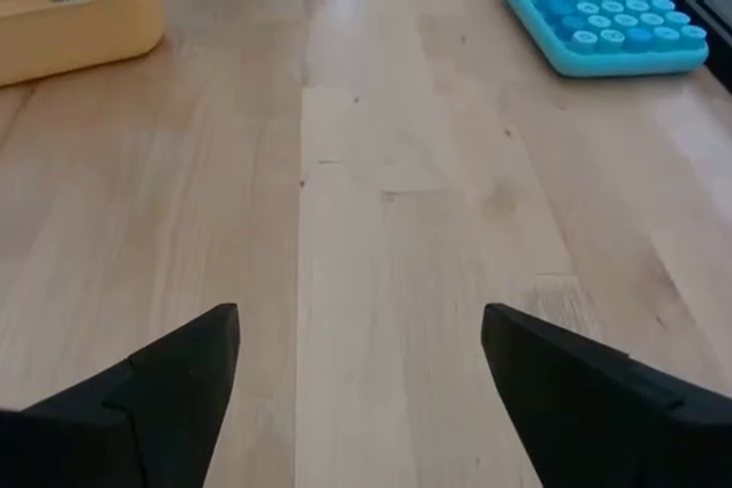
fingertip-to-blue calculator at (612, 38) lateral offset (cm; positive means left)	-18.6
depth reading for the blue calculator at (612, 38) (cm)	29.3
